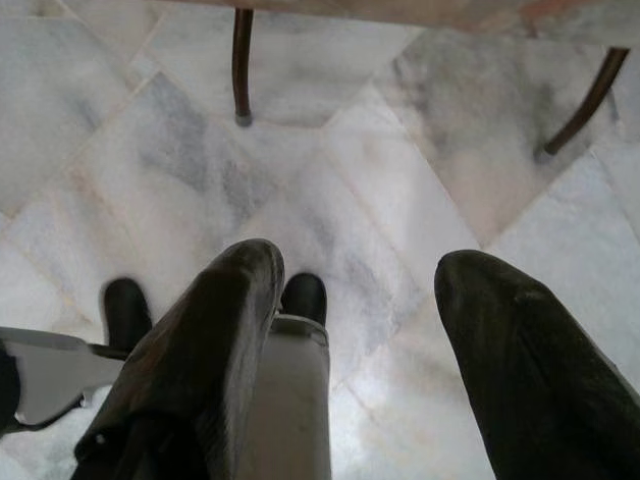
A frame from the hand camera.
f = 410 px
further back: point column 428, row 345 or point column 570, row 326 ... Point column 428, row 345.
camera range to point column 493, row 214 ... 63.1 cm.
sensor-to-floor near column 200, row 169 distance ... 63.8 cm.
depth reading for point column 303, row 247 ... 64.0 cm.
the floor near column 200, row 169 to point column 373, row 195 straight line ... 27.4 cm.
